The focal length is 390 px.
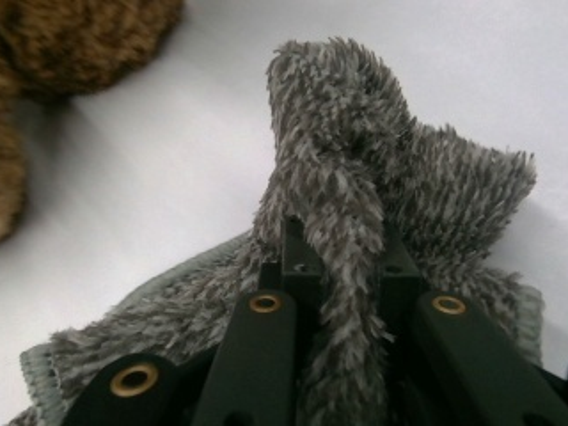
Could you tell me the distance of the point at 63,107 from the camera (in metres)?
0.202

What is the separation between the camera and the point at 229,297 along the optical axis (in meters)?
0.093

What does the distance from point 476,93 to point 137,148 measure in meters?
0.149

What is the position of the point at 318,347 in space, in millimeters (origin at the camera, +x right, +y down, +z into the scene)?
(7, 25, 72)

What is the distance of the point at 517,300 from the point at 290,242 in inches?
2.12

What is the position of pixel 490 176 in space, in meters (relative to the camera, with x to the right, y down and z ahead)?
(0.052, -0.009, 0.094)

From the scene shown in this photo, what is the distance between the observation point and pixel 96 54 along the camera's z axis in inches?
7.25

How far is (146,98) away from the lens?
0.192 meters

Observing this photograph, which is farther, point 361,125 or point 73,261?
point 73,261

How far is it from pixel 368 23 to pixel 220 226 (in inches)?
4.72

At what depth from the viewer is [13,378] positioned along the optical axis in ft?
0.462

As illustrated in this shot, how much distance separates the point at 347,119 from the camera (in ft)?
0.301

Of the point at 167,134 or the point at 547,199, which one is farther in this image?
the point at 167,134

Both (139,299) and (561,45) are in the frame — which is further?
(561,45)

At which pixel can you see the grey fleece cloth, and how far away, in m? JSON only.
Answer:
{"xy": [391, 178], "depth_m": 0.095}

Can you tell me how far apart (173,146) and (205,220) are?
0.043 meters

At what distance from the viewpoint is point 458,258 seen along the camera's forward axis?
94mm

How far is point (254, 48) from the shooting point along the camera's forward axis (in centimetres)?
19.2
